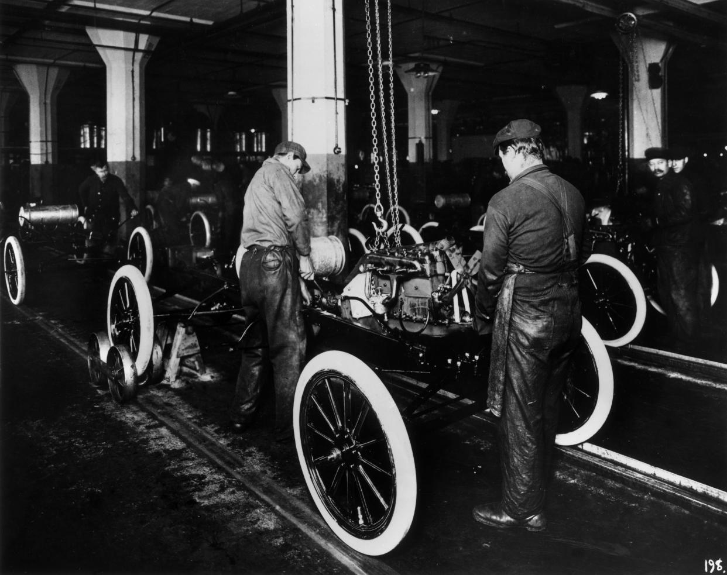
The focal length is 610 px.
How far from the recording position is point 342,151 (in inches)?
246

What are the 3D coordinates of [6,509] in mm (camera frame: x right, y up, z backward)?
(-1758, -1094, -3004)

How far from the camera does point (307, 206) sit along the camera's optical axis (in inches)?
249

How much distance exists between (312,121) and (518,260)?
160 inches

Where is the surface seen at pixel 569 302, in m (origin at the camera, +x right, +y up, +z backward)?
(0.89, -0.07, -2.66)

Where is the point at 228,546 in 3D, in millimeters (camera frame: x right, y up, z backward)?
(-596, -1144, -2695)

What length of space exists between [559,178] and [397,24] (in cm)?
1074

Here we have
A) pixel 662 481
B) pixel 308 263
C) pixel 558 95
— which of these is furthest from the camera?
pixel 558 95

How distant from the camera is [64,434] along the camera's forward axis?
3926 millimetres

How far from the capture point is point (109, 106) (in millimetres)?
12164

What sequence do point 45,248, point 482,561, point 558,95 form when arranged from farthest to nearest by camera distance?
1. point 558,95
2. point 45,248
3. point 482,561

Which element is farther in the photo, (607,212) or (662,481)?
(607,212)

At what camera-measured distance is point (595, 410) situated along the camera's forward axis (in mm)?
3475

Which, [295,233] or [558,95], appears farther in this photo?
[558,95]

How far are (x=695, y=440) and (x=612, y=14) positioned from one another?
877cm

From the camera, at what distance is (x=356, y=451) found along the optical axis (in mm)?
2646

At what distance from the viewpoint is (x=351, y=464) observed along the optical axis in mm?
2666

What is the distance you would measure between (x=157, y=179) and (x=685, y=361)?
555 inches

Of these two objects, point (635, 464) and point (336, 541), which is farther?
point (635, 464)

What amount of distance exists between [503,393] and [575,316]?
467 millimetres

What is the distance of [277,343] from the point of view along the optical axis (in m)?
3.77

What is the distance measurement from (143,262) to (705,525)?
7.55 meters

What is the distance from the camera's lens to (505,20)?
12.2 meters
